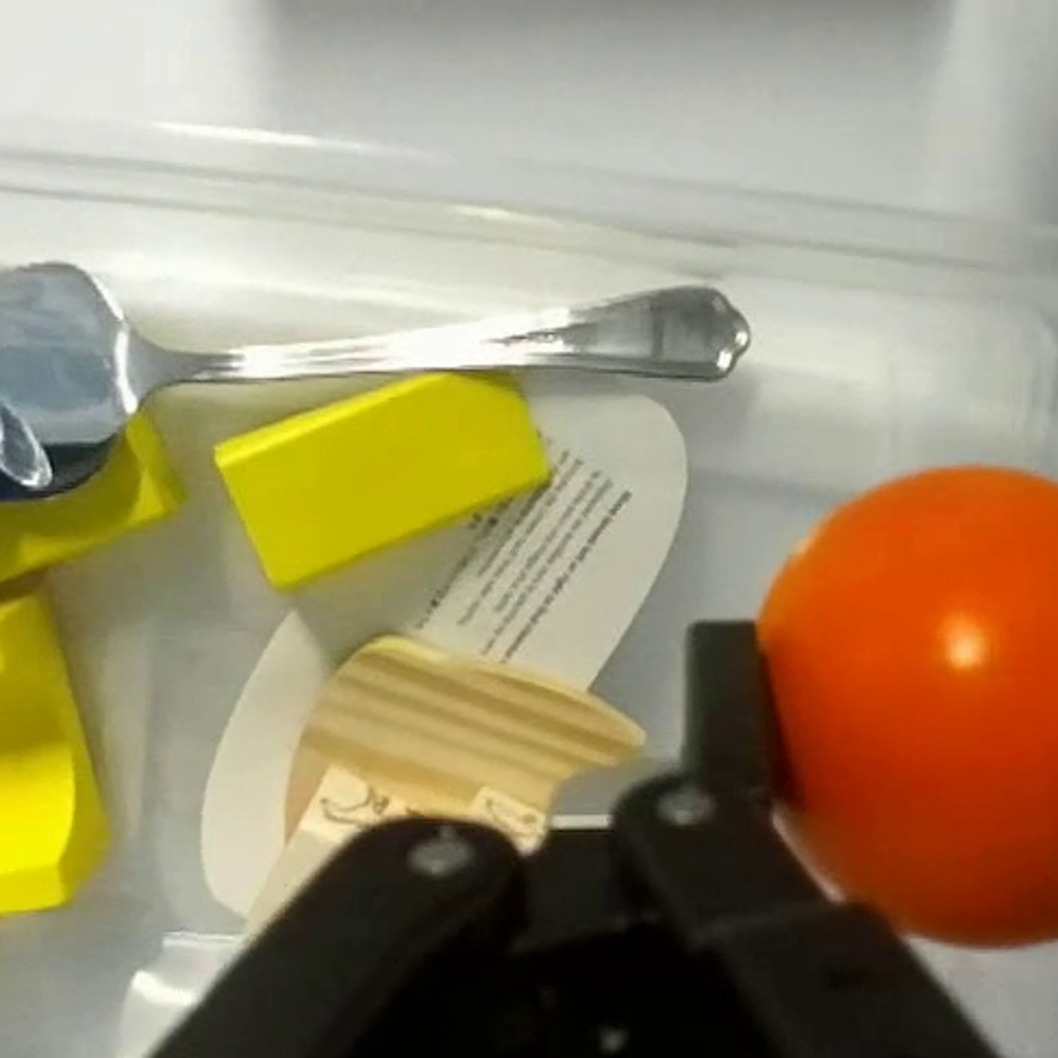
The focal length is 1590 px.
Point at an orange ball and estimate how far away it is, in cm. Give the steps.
Location: (983, 702)
Edge pixels: (960, 467), (1021, 948)
Size in pixels = √((1021 − 960)² + (948 − 467)²) = 485 px
Real size ≈ 4.8 cm
Depth = focal length × real size / size in pixels = 1590 × 4.8 / 485 = 15.7 cm
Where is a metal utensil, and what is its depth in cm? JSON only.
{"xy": [442, 350], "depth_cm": 32.1}
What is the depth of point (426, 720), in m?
0.336
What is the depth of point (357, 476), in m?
0.311
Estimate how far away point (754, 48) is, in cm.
32.1
